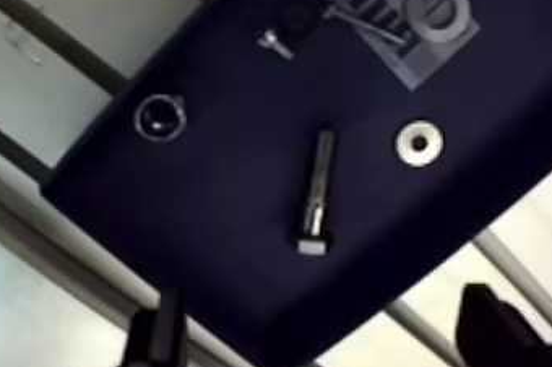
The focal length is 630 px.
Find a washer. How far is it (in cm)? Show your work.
Position in the image: (418, 145)
Edges: (420, 120), (420, 166)
Apparent span = 166 - 120 = 46 px
Actual span ≈ 1.7 cm
Depth = focal length * actual span / apparent span = 630 * 1.7 / 46 = 23.3 cm
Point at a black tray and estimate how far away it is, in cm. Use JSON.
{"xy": [187, 202], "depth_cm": 24.2}
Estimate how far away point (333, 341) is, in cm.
24.1
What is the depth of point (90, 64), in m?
0.227
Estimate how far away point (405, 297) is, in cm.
26.5
